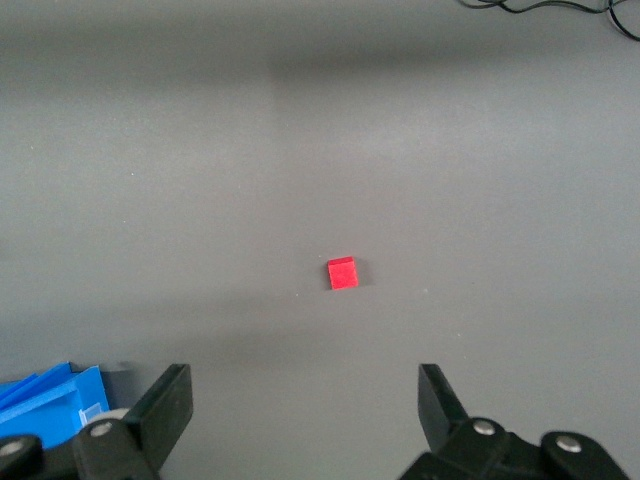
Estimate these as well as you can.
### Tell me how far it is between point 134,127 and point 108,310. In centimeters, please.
around 27.6 cm

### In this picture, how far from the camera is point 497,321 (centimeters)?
around 57.7 cm

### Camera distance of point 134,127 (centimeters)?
around 54.2 cm

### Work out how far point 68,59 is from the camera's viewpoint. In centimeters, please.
around 52.9 cm

